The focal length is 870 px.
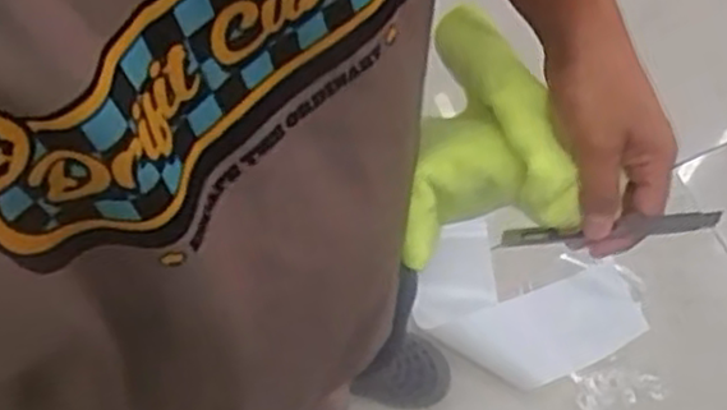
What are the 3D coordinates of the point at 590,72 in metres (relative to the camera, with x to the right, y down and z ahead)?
(0.125, -0.073, 0.466)

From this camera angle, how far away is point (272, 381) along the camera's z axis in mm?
418

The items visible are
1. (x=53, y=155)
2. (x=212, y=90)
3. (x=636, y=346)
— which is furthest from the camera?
(x=636, y=346)

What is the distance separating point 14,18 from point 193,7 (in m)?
0.07

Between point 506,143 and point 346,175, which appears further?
point 506,143

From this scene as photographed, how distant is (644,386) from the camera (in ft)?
4.23

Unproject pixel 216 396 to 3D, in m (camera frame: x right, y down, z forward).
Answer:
(-0.066, 0.088, 0.408)

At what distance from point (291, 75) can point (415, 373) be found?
3.355ft

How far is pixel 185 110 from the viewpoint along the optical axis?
0.31m

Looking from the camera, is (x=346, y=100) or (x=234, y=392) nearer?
(x=346, y=100)

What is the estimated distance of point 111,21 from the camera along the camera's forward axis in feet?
0.88

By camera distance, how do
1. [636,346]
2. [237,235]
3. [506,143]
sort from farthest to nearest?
[636,346], [506,143], [237,235]

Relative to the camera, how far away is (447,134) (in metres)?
0.52

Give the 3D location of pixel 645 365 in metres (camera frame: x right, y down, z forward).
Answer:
(0.441, 0.253, 1.305)

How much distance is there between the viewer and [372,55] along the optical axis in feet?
1.19

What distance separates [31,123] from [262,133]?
3.97 inches

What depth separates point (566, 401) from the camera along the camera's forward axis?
50.60 inches

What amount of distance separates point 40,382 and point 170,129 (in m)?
0.12

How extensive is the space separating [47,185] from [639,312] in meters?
1.19

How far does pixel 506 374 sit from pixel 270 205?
1.01m

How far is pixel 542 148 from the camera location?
0.49 metres

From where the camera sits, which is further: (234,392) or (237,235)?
(234,392)

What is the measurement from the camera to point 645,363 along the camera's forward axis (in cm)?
130.8
